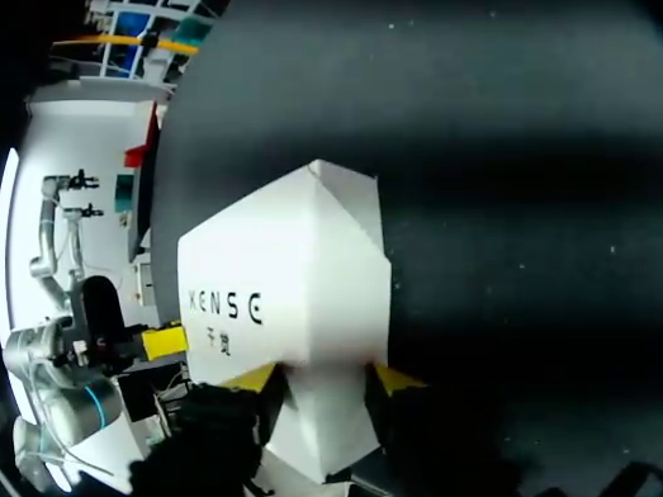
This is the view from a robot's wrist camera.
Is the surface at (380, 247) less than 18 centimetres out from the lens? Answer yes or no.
Yes
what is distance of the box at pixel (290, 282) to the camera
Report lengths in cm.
10.3 centimetres
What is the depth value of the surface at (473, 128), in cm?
9.2 centimetres
